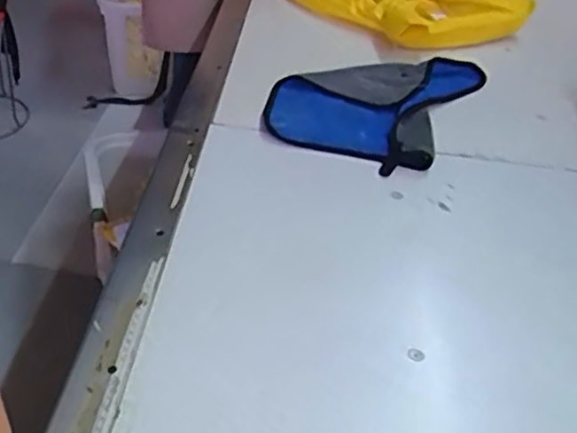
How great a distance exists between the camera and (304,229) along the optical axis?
2.717 ft

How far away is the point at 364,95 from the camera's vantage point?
1007 millimetres

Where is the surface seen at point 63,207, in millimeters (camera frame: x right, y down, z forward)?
(-602, -24, 1778)

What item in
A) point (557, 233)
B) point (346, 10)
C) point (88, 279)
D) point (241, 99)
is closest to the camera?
point (557, 233)

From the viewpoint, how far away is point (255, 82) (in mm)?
1364

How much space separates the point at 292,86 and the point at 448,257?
369 mm

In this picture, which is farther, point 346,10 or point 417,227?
point 346,10

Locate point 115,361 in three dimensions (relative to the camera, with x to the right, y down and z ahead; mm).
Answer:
(-147, 123, 577)

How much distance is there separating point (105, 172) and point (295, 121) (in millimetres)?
808

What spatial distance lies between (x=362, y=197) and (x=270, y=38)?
58.8 centimetres

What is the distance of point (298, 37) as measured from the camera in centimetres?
127.2

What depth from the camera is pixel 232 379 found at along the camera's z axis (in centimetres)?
59.8

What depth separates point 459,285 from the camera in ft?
2.511

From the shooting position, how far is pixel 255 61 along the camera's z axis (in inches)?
53.45

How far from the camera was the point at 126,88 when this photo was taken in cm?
261.1

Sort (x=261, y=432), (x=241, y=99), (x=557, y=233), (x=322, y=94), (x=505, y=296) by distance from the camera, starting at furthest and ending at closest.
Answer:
(x=241, y=99) → (x=322, y=94) → (x=557, y=233) → (x=505, y=296) → (x=261, y=432)

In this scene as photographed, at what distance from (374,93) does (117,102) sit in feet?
5.877

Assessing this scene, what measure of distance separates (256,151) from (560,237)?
1.258ft

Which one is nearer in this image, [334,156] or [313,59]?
[334,156]

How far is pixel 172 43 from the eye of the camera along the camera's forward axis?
1.468 metres

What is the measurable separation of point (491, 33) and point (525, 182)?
1.528ft

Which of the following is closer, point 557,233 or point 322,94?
point 557,233

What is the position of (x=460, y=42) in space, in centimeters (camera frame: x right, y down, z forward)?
(31.4, -32.3, 129.3)
